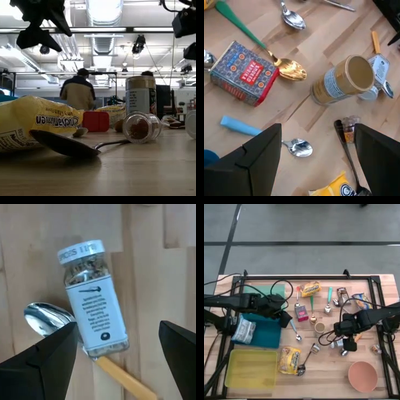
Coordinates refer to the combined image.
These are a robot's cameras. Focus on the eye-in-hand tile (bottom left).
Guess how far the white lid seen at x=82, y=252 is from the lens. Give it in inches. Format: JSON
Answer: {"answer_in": 6}
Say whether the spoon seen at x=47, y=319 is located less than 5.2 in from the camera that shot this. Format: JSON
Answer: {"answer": false}
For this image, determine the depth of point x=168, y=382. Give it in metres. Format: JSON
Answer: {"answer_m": 0.21}
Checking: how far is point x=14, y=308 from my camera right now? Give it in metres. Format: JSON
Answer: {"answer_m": 0.21}
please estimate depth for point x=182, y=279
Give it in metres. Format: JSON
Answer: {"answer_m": 0.19}
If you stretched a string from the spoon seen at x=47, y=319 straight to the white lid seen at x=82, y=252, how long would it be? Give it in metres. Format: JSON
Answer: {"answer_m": 0.08}
